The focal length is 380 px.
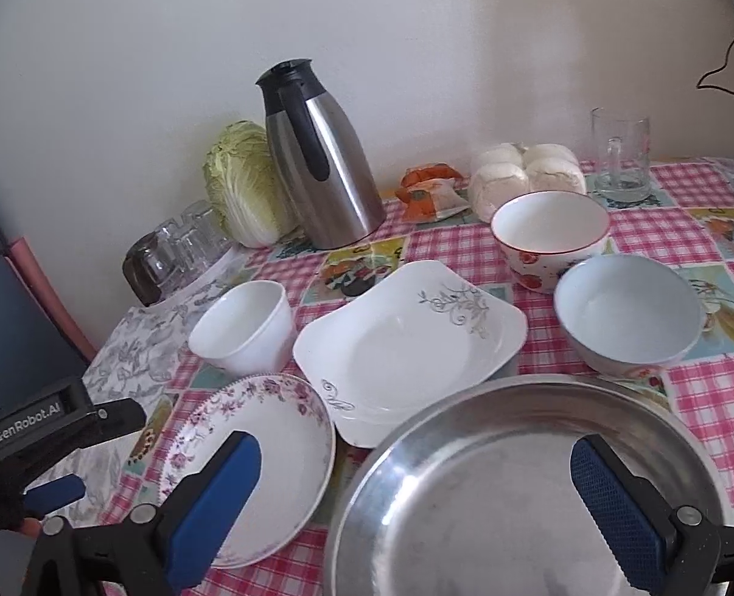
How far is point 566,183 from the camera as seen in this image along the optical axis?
0.381 metres

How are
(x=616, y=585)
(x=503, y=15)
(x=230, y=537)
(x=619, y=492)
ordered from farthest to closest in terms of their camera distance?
(x=503, y=15), (x=230, y=537), (x=616, y=585), (x=619, y=492)

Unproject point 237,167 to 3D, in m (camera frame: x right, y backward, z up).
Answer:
(-0.200, -0.519, 0.198)

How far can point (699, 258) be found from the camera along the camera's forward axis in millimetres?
274

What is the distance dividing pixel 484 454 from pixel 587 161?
0.529m

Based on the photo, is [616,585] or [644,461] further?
[644,461]

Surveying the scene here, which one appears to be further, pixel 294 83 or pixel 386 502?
pixel 294 83

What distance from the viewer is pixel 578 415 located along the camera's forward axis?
210 millimetres

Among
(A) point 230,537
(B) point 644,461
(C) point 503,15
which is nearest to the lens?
(B) point 644,461

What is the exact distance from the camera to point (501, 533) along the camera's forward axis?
0.183 m

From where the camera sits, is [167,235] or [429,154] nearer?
[429,154]

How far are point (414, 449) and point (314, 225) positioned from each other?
38.2cm

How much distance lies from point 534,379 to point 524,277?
12.1 cm

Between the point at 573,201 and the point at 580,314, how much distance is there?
141mm

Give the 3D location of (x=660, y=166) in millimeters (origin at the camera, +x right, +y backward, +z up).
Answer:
(449, -427, 221)

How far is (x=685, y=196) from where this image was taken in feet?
1.191

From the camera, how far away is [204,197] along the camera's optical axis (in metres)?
0.784

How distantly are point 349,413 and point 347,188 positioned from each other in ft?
1.083

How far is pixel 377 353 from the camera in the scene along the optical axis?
13.40 inches

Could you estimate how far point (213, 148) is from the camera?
20.10 inches

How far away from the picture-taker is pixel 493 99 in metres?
0.536

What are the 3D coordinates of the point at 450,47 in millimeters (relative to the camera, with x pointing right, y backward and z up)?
(119, -495, 409)

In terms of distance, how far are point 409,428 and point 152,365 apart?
0.434 meters
